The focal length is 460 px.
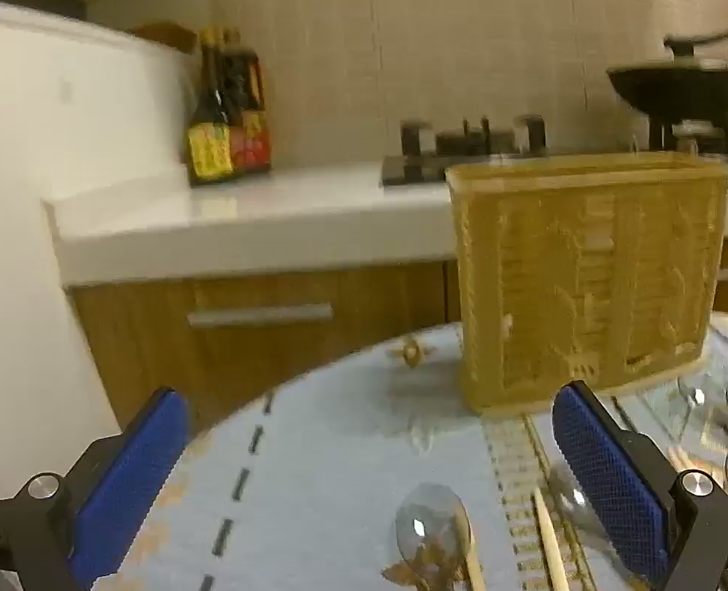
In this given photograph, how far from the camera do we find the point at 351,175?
62.7 centimetres

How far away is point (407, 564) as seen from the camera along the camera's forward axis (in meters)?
0.184

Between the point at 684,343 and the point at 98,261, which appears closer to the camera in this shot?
the point at 684,343

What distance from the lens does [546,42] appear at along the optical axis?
0.823 m

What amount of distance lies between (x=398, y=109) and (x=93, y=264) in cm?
70.2

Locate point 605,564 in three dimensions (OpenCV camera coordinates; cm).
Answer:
(10.7, 12.4, 15.8)

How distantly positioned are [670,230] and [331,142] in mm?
800

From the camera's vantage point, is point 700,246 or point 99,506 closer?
point 99,506

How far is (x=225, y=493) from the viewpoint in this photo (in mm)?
238

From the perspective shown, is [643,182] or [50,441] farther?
[50,441]

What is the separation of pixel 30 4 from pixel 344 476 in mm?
1038

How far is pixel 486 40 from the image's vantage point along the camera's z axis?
32.78 inches

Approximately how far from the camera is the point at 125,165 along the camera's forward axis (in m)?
0.546

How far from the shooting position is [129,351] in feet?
1.486

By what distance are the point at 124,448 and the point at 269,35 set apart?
978 millimetres

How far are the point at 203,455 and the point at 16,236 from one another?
28.9 cm

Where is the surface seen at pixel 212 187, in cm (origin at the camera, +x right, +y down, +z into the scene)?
(-24.1, -16.8, 68.0)

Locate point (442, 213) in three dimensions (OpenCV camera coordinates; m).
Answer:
(0.066, -0.068, 0.372)

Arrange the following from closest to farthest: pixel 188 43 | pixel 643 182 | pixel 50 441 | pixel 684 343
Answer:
pixel 643 182, pixel 684 343, pixel 50 441, pixel 188 43

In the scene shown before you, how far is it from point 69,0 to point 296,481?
1.122m

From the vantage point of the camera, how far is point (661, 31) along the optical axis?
2.554 ft

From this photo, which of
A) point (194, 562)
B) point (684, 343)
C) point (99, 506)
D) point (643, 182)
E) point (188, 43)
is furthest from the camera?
point (188, 43)

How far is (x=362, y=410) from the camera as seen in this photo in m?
0.302
